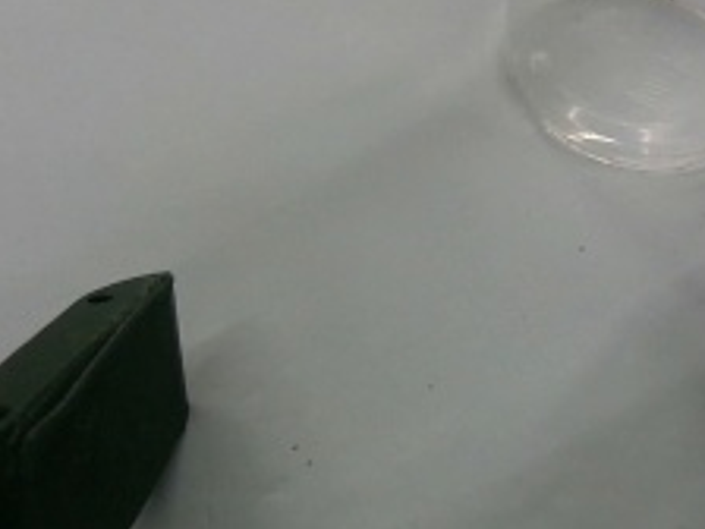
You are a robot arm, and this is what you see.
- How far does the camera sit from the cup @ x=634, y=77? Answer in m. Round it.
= 0.13
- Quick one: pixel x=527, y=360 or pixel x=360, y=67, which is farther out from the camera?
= pixel x=360, y=67
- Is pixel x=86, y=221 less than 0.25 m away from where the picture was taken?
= yes
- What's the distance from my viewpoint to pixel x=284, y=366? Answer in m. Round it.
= 0.11
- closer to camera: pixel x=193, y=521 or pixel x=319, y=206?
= pixel x=193, y=521
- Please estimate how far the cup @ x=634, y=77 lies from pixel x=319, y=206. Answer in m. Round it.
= 0.07
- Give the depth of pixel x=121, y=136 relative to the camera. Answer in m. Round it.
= 0.13
